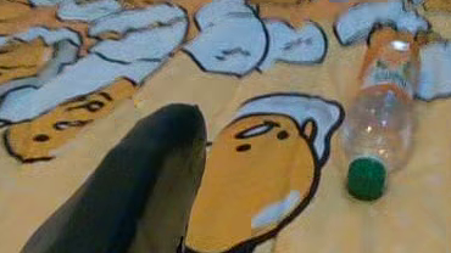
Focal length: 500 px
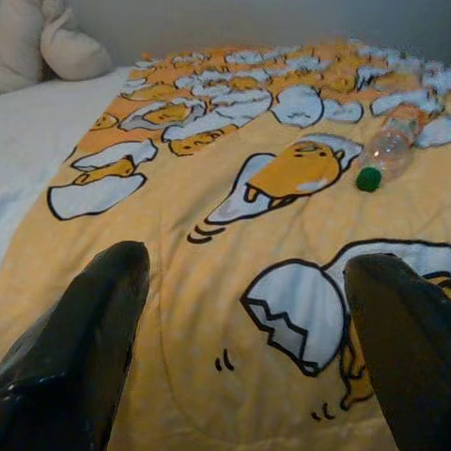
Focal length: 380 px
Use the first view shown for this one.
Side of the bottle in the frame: right.
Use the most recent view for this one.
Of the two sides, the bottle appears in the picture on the right.
